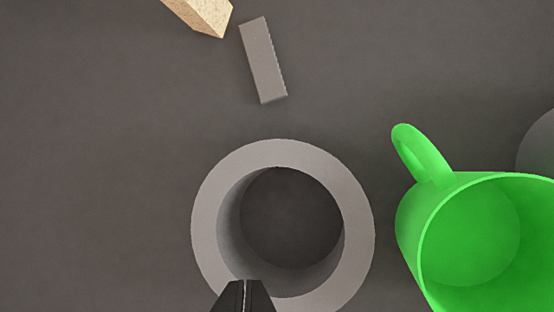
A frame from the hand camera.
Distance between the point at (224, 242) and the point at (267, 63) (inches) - 4.9 inches
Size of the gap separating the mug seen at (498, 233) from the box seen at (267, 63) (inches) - 3.0 inches
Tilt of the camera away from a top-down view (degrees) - 10 degrees
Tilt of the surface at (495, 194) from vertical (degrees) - 90 degrees
